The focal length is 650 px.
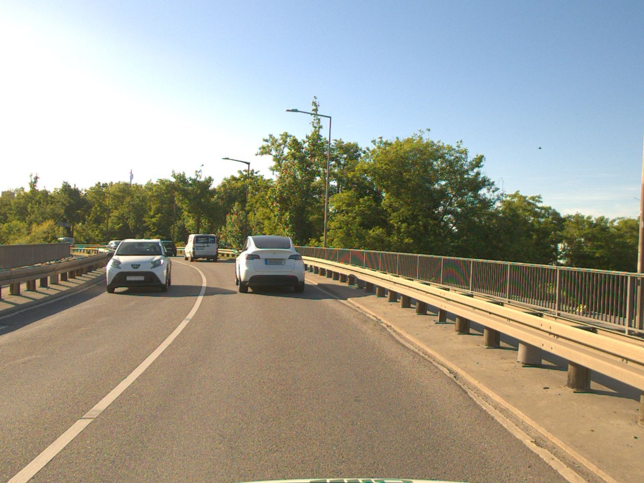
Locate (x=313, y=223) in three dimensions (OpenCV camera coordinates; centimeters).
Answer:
(-67, -136, 5249)

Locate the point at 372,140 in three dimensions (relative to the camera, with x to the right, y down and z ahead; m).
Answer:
(3.91, -7.50, 50.58)

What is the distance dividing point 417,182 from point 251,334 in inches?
1141

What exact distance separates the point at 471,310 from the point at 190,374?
4040 millimetres

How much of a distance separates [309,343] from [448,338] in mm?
2095

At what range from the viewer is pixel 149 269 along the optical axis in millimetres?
19421

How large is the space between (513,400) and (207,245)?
131ft

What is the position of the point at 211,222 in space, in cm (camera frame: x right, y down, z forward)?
(-1114, -178, 6533)

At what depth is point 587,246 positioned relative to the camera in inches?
1617

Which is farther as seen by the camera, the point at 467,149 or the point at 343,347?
the point at 467,149

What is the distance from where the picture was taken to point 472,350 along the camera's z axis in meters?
8.82

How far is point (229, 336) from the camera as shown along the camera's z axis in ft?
34.5

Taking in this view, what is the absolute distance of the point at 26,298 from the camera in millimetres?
15897

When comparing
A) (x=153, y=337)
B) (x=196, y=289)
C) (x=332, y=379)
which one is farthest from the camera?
(x=196, y=289)

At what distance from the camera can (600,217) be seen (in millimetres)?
46677

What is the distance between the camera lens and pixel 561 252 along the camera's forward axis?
52.8 metres

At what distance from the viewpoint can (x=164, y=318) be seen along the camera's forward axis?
12.8 m

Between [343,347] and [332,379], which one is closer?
[332,379]

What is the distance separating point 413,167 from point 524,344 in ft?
108

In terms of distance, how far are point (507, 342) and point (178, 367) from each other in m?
4.67

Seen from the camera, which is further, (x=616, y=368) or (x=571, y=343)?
(x=571, y=343)

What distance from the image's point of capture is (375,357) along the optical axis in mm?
8673

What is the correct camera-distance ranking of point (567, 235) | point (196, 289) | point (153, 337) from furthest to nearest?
point (567, 235), point (196, 289), point (153, 337)
